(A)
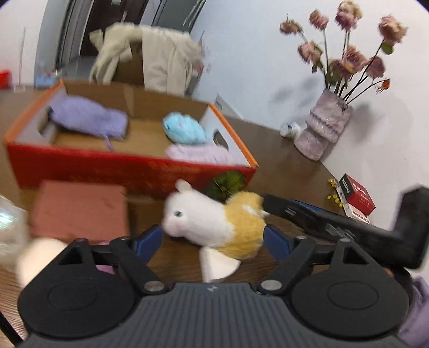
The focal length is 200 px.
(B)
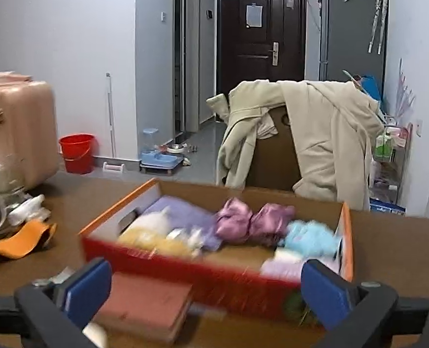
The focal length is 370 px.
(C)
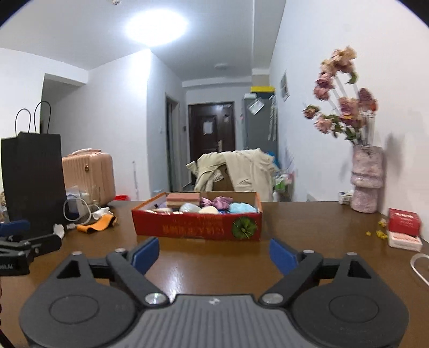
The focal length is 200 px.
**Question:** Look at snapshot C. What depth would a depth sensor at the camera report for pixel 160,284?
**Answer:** 0.303 m

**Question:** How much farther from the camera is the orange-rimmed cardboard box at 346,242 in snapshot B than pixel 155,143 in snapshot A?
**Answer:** 0.082 m

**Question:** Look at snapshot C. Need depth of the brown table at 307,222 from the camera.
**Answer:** 0.544 m

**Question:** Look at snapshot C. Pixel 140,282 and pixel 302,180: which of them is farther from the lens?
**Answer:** Pixel 302,180

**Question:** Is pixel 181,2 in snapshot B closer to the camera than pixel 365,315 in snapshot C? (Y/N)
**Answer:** N

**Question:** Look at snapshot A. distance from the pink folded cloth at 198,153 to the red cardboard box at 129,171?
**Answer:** 0.118 m

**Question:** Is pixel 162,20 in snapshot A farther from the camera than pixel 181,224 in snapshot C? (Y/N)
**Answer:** Y

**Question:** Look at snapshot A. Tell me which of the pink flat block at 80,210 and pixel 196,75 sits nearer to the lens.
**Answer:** The pink flat block at 80,210

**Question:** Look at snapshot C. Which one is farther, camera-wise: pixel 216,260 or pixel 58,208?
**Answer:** Pixel 58,208

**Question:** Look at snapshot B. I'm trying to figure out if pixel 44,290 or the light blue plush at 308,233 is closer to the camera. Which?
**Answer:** Pixel 44,290

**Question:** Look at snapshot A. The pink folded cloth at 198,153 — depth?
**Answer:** 0.296 m

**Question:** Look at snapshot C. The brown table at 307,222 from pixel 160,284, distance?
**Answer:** 0.444 m

